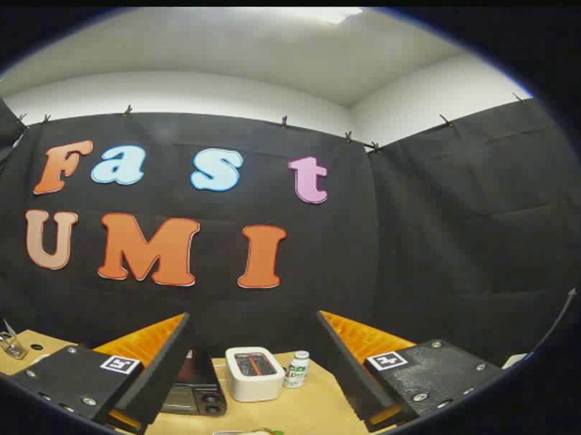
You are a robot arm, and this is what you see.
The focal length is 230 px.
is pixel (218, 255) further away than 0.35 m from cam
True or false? True
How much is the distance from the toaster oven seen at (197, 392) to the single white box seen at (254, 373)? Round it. My estimate is 18 cm.
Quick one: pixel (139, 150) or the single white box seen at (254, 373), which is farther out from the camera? Pixel (139, 150) is further.
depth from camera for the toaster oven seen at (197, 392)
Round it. Depth: 33 cm.
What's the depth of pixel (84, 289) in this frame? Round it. That's 60 cm.
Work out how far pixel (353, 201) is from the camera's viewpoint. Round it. It's about 121 cm away.
